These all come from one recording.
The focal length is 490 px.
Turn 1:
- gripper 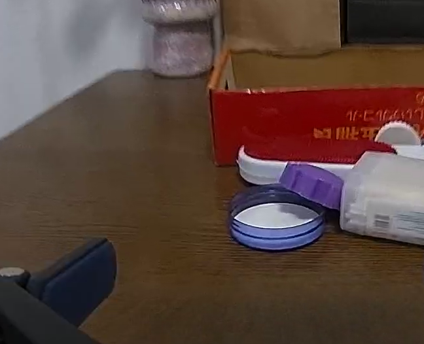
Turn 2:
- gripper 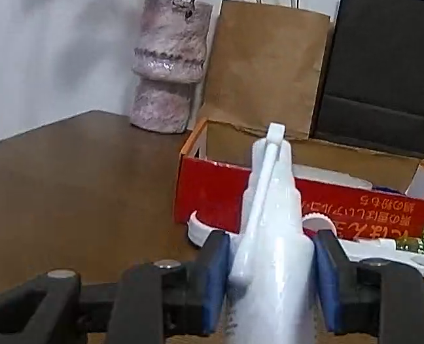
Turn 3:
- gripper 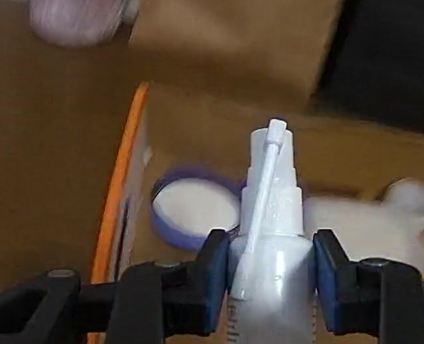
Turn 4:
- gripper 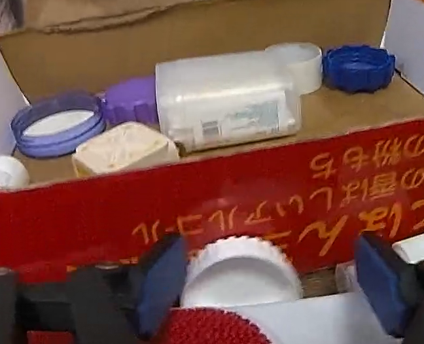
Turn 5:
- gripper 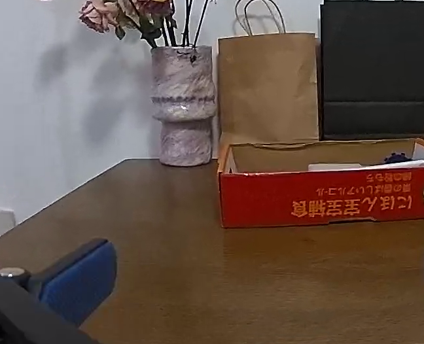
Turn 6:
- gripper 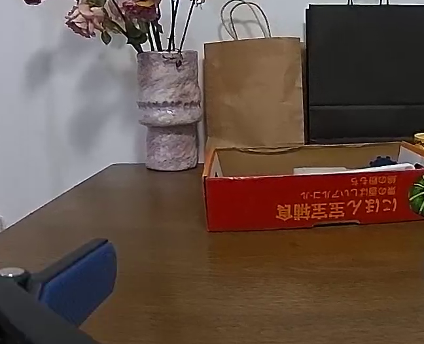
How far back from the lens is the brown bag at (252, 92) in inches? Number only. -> 38.9
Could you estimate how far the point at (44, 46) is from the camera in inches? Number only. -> 43.7
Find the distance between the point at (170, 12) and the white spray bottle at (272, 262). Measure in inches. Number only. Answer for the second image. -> 29.2
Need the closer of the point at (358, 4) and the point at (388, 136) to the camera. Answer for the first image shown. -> point at (388, 136)
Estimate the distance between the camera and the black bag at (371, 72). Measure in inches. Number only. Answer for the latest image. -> 35.3
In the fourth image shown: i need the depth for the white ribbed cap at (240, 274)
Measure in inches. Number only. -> 6.4
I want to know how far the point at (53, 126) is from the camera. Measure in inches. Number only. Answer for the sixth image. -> 45.1
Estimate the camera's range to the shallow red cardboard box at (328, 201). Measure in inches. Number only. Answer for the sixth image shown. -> 23.5
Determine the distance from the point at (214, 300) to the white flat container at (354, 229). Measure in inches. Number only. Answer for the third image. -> 9.2
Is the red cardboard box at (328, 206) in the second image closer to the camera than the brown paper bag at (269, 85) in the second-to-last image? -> Yep
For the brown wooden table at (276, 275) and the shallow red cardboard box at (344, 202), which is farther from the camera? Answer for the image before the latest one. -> shallow red cardboard box
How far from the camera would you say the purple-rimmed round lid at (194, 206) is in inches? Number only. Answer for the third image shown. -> 13.8
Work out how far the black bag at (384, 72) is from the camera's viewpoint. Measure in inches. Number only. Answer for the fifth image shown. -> 34.8
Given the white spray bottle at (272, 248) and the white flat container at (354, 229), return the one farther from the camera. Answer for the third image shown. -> white flat container
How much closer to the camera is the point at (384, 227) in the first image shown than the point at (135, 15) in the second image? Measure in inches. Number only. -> 25.6
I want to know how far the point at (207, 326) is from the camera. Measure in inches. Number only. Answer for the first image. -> 10.0
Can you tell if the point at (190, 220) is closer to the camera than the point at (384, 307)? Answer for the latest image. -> Nope
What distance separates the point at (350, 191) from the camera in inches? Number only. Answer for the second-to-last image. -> 23.1
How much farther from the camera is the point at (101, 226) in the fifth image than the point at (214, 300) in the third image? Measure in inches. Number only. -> 20.8
